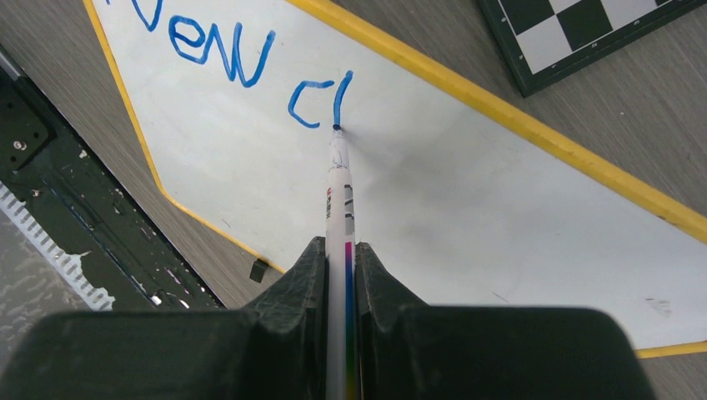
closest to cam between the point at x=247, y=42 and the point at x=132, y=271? point at x=247, y=42
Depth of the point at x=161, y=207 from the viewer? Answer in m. 0.390
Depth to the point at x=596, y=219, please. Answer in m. 0.138
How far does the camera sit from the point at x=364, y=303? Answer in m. 0.085
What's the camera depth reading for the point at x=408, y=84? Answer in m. 0.134
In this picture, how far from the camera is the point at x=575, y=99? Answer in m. 0.332
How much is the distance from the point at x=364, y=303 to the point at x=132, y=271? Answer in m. 0.408
